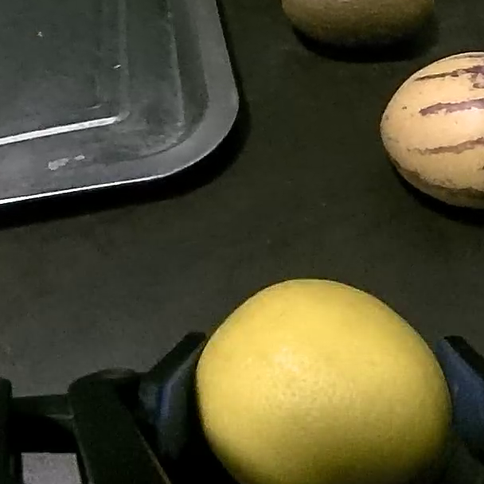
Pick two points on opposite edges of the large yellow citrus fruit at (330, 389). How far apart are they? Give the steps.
True size ~ 5.5 cm
Edge pixels: (196, 396), (446, 383)
Size in the image = sqrt((446 - 196)**2 + (396 - 383)**2) = 250 px
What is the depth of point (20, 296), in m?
0.18
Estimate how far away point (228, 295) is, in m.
0.18
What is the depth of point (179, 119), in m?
0.23
